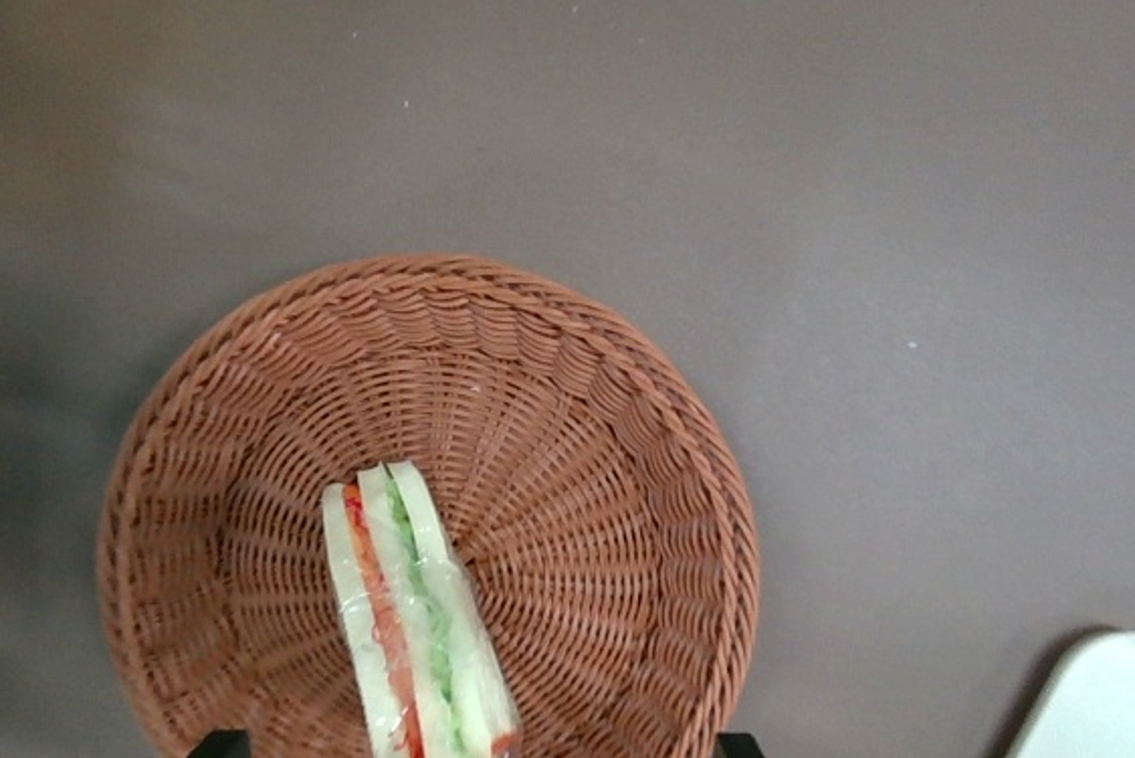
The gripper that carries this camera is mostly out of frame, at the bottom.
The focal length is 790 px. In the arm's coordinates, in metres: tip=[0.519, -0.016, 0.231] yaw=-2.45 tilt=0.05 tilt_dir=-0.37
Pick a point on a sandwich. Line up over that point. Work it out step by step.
Sandwich: pixel (441, 710)
Going straight down, the gripper lands at: (529, 546)
Error right in the image ≈ -0.030 m
Error up in the image ≈ -0.044 m
Image right, in the arm's axes = (cos(yaw), sin(yaw)) = (cos(-2.45), sin(-2.45)) = (-0.770, -0.638)
Image up, in the arm's axes = (-sin(yaw), cos(yaw)) = (0.638, -0.770)
Move = error right * image right + error up * image up = -0.030 * (-0.770, -0.638) + (-0.044) * (0.638, -0.770) = (-0.005, 0.053) m
Target = tip + move = (0.519, -0.016) + (-0.005, 0.053) = (0.514, 0.037) m
Length of the move = sqrt((-0.005)^2 + 0.053^2) = 0.053 m
Lined up to begin with (within 0.02 m)? 0.053 >= 0.02, so no
